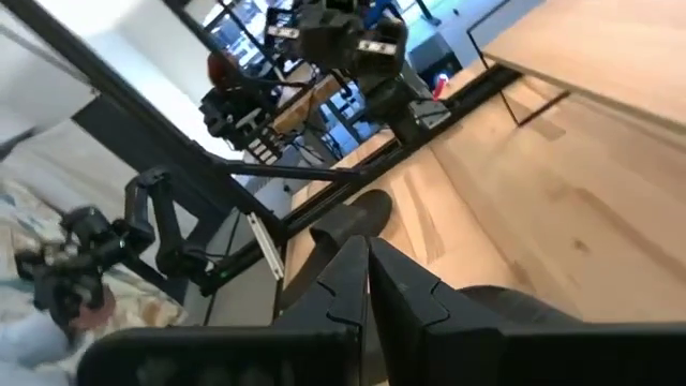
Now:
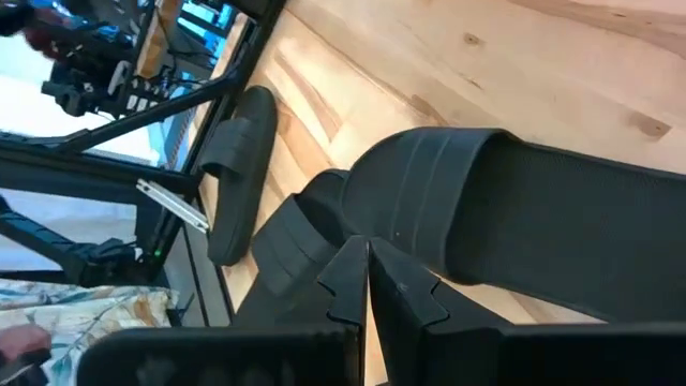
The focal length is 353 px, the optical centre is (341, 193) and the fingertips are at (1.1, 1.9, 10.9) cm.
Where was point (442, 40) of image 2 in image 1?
[556, 234]
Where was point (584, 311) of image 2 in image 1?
out of view
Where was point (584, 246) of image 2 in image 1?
out of view
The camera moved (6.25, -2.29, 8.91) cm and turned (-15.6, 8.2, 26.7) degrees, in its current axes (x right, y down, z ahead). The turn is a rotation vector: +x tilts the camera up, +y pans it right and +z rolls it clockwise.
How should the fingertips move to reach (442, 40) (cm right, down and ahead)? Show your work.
In image 1: (556, 234)
Lens distortion: small
Corrected for the turn = (556, 234) rotated by (15.6, -8.2, -26.7) degrees = (474, 54)
Disparity in x = 474 - 442 = 32 px
Pixels from centre = 474 - 341 = 133 px
Depth = (focal length × move right - pixels from centre × move ahead) / disparity = (353 × 6.25 - 133 × 8.91) / 32 = (2206.25 - 1185.03) / 32 = 1021.22 / 32 = 31.9 cm
Right of the camera = (x - centre x) × depth / focal length = (442 - 341) × 31.9 / 353 = 9.1 cm
Down from the camera = (y - centre y) × depth / focal length = (40 - 193) × 31.9 / 353 = -13.8 cm
From the fingertips = (right, down, depth) - fingertips = (9.1, -13.8, 31.9) - (1.1, 1.9, 10.9) = (8.0, -15.7, 21.0) cm
Would closing now pinch that exact spot? no
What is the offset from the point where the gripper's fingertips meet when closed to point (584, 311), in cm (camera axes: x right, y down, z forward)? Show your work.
In image 1: out of view, so can't triangulate
Depth ≈ 18.3 cm
Right of the camera ≈ 12.8 cm
Down from the camera ≈ 6.2 cm
From the fingertips = (right, down, depth) - fingertips = (12.8, 6.2, 18.3) - (1.1, 1.9, 10.9) = (11.7, 4.3, 7.4) cm
Would closing now pinch that exact spot? no
